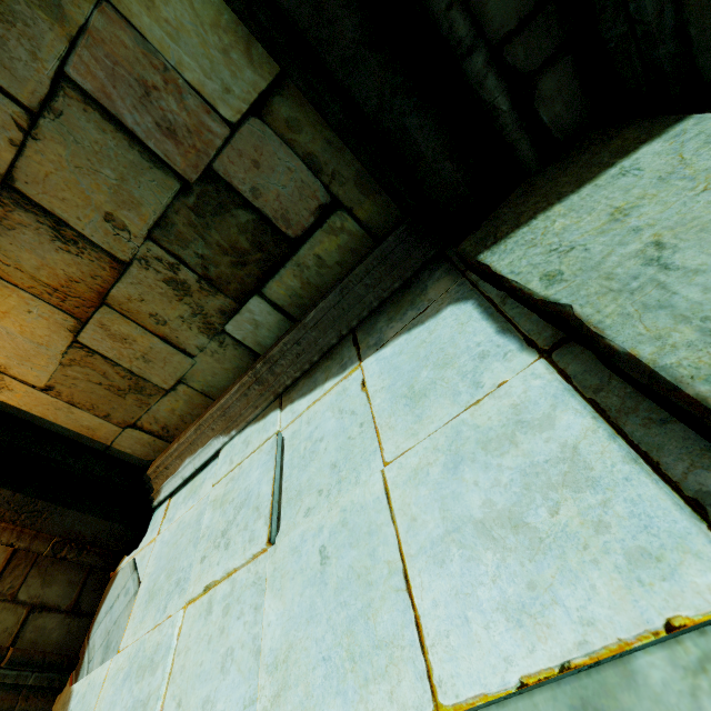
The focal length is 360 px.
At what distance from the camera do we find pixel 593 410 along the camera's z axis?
1.10 m

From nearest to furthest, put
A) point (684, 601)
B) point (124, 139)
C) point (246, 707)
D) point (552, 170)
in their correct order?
point (684, 601), point (246, 707), point (552, 170), point (124, 139)

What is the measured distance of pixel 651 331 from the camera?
0.95m

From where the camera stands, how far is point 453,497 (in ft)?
4.10

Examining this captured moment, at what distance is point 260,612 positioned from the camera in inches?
64.1

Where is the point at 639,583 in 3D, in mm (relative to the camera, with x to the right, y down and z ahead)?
(643, 517, 805)

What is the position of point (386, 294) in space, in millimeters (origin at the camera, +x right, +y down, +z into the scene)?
(205, -406, 2385)

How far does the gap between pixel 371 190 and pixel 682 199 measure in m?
1.61

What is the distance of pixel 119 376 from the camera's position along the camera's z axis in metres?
2.84

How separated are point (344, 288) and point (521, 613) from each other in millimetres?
2045

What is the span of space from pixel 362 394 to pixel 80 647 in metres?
3.15

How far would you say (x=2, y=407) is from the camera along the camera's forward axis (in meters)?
2.87

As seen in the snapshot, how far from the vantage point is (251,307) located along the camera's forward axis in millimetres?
2646

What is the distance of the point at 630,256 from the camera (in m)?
1.12

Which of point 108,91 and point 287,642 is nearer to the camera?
point 287,642

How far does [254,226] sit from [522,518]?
2174mm

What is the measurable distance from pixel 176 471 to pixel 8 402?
1389 millimetres

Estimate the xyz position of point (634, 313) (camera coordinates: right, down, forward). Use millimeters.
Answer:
(791, -118, 1006)

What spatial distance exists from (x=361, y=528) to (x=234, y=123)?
2.21m

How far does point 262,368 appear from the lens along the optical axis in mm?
2834

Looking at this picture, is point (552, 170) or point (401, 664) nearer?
point (401, 664)

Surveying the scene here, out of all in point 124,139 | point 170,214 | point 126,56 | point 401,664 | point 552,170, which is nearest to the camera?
point 401,664

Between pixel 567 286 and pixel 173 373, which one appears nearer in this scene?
pixel 567 286
